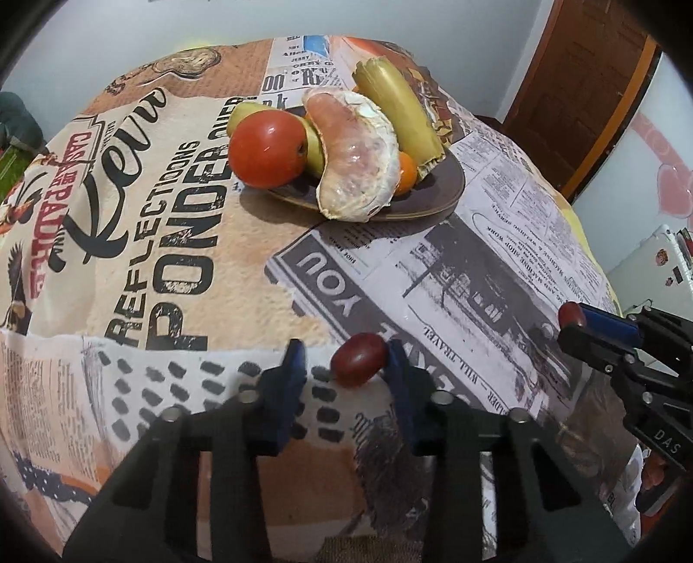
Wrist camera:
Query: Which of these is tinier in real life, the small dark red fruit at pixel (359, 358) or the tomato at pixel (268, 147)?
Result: The small dark red fruit
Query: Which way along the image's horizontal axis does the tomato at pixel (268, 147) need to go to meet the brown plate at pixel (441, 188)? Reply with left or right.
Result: Right
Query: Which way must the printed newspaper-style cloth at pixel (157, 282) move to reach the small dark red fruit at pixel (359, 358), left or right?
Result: Right
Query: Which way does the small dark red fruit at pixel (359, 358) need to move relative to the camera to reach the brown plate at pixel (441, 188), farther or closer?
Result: Farther
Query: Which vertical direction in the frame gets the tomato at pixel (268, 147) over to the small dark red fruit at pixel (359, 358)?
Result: Down
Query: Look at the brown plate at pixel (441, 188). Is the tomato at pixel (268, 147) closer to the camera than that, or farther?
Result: Closer
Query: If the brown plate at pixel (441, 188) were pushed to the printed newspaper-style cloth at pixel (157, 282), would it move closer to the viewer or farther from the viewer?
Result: Closer
